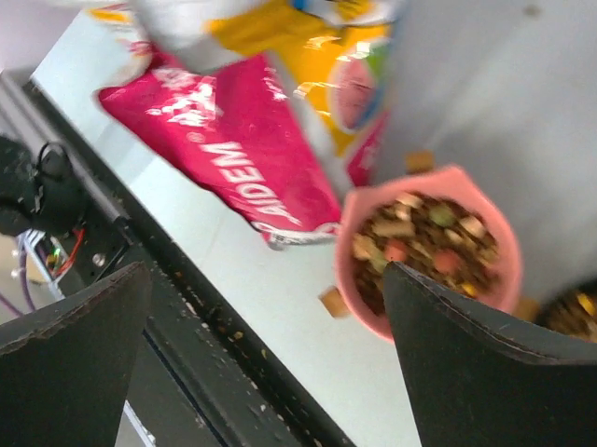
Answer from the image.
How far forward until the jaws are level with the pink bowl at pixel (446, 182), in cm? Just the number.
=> 12.5
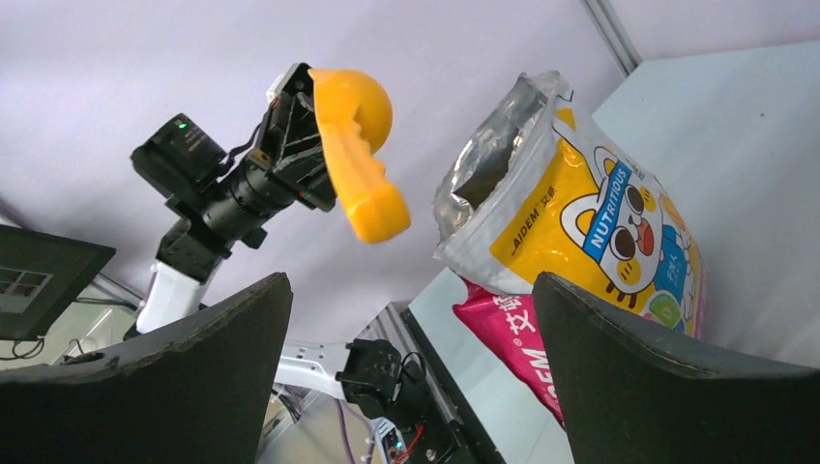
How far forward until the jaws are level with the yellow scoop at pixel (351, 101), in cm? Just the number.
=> 13.2
